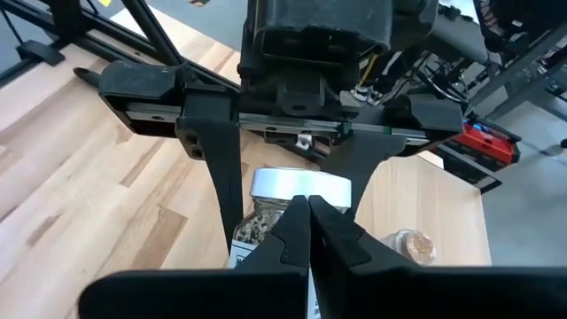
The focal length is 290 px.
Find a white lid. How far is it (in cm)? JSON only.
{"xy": [278, 182], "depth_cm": 11.4}
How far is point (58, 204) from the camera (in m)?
0.333
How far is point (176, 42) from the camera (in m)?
0.506
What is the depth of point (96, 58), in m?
0.450
